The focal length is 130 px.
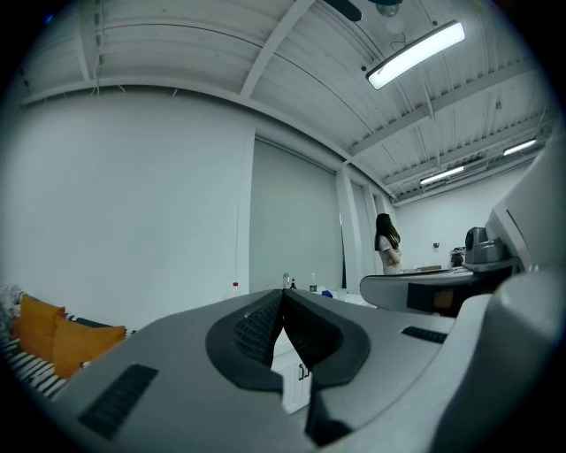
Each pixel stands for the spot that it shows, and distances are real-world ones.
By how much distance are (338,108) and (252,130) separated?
128.4 cm

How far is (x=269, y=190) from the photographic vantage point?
1502 mm

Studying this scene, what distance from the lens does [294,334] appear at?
0.276 feet

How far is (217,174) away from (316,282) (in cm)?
165.8

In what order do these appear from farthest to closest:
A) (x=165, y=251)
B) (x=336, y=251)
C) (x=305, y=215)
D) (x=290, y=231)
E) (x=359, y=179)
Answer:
(x=359, y=179) → (x=336, y=251) → (x=305, y=215) → (x=290, y=231) → (x=165, y=251)

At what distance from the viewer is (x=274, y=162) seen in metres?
1.64

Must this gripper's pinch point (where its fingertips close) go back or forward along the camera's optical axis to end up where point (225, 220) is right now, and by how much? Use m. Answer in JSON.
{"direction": "forward", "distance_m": 0.881}

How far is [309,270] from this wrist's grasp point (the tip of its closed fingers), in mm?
1633

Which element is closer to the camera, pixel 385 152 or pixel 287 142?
pixel 287 142

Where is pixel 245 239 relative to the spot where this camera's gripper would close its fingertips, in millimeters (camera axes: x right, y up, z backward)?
(-316, -54, -939)

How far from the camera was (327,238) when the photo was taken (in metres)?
1.94

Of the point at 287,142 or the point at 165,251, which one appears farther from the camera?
the point at 287,142

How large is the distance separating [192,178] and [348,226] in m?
2.22

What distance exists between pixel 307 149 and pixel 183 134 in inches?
64.35

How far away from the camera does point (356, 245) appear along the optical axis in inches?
79.45

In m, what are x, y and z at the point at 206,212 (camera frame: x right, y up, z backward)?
(-0.580, 0.100, -0.921)

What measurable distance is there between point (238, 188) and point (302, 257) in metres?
1.06

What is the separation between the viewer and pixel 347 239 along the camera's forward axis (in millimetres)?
2114

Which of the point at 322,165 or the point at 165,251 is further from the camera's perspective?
the point at 322,165

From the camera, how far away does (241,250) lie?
1.01 metres

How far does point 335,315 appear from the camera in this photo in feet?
0.20

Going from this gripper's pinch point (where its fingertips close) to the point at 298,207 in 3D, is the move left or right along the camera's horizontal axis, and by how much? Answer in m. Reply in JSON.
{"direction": "right", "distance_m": 0.184}

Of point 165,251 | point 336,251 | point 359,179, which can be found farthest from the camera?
point 359,179

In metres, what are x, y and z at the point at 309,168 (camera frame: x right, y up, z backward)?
(0.423, 0.926, -2.026)

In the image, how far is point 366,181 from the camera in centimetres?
282.8

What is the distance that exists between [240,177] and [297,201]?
2.718 feet

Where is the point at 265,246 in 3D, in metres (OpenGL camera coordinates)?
(-0.182, -0.208, -1.343)
